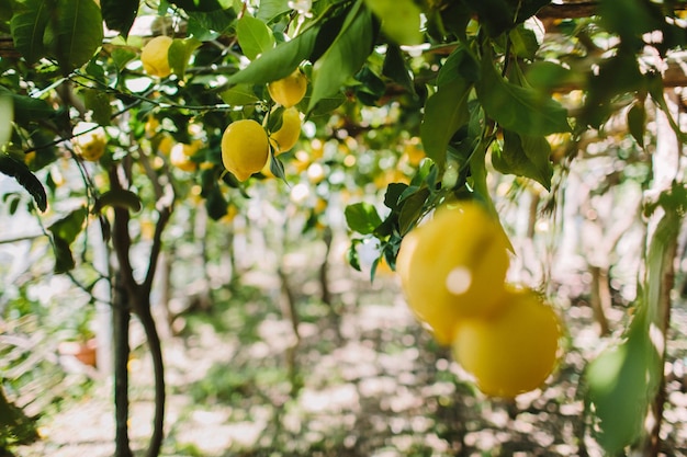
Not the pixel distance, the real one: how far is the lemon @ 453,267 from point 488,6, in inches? 5.9
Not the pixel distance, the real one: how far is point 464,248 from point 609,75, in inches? 4.5
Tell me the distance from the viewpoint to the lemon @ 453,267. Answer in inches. 13.0
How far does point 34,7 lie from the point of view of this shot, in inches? 18.7
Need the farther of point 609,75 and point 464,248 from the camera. point 464,248
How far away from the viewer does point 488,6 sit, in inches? 13.2
